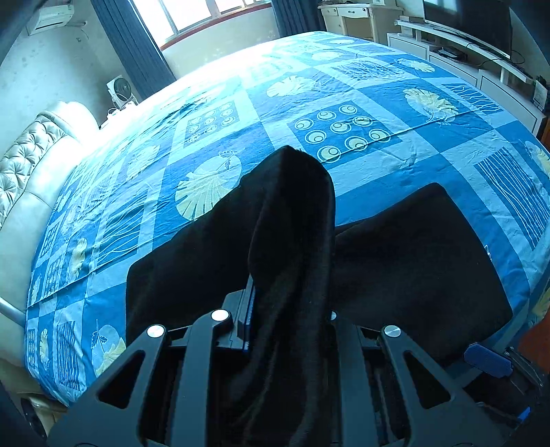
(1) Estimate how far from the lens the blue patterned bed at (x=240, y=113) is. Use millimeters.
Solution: 441
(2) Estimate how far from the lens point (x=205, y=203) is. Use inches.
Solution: 11.8
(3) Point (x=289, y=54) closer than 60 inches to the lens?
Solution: Yes
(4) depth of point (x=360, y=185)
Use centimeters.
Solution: 24.0
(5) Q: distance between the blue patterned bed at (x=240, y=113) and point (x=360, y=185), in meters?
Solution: 0.341
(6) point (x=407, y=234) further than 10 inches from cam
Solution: No
